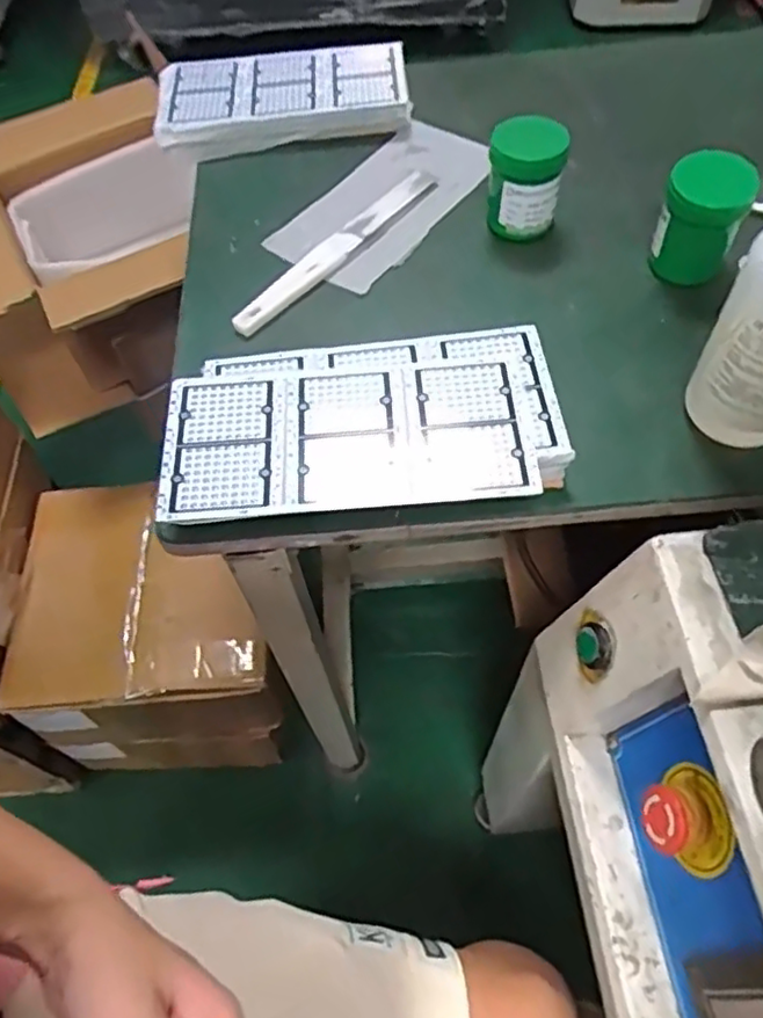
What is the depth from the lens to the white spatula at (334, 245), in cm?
62.6
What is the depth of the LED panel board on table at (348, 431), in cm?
48.3
